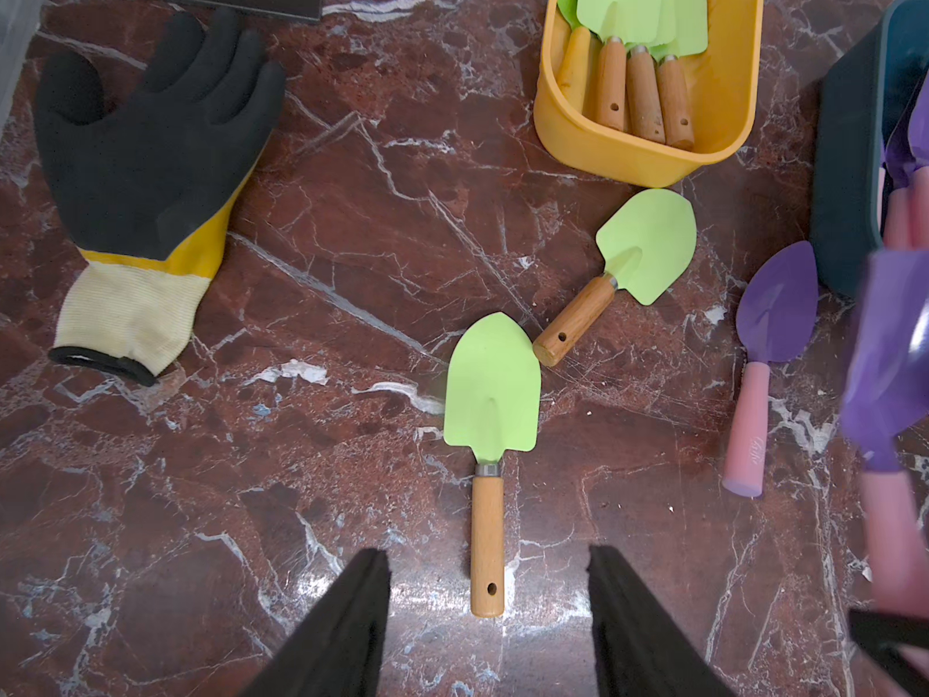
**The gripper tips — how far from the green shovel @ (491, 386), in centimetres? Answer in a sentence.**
Right now, the green shovel @ (491, 386) is 20.2 cm from the gripper tips.

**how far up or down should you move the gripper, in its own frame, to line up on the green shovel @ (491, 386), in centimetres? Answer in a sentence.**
For the arm to point straight at the green shovel @ (491, 386), its up/down shift in the gripper frame is 7.1 cm down.

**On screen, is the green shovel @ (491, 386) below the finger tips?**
No.

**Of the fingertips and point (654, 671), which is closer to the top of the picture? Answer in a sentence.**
The fingertips are closer to the top edge than point (654, 671).

